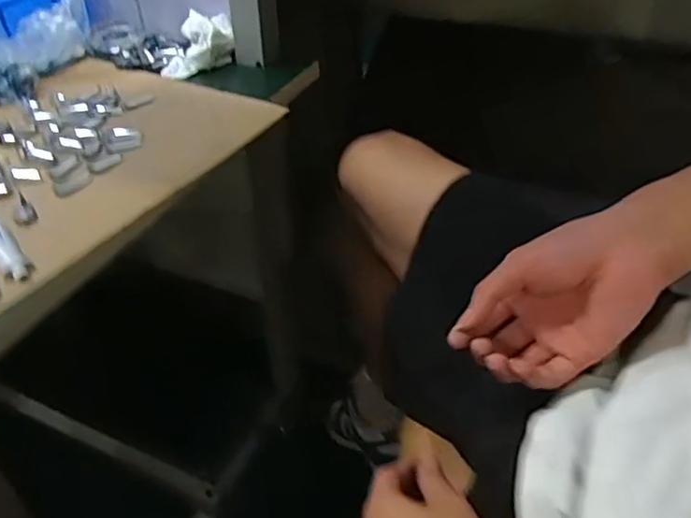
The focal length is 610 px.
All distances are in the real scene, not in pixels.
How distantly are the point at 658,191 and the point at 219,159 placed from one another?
1.165ft

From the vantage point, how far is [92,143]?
0.578 m

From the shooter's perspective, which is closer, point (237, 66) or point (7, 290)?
point (7, 290)

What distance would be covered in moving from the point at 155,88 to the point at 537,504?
0.556 meters

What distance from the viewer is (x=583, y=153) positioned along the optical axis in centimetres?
91.5

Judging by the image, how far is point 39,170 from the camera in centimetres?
54.1

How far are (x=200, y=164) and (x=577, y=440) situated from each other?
1.230ft

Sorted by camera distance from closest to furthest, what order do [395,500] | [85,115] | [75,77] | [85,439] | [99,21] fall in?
[395,500]
[85,115]
[75,77]
[99,21]
[85,439]

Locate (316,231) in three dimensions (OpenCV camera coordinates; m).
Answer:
(-0.048, -0.045, 1.003)

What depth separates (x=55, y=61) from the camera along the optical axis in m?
0.696

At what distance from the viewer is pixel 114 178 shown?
1.755 feet

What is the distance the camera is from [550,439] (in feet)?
1.317

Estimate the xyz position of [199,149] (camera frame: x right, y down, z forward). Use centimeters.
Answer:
(-13.8, -10.4, 57.2)

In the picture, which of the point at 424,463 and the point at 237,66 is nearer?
the point at 424,463

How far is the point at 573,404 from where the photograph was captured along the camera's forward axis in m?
0.417

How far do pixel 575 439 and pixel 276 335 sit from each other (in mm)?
882

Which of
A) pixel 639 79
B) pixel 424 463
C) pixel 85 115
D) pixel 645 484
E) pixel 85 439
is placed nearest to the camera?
pixel 645 484

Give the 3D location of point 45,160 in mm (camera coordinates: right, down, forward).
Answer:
(-278, -91, 549)

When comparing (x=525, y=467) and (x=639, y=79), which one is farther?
(x=639, y=79)

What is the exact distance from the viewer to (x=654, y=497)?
0.331m

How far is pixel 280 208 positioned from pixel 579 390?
24.52 inches

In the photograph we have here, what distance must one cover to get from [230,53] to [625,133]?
1.841ft

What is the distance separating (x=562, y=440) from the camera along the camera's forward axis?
1.295ft
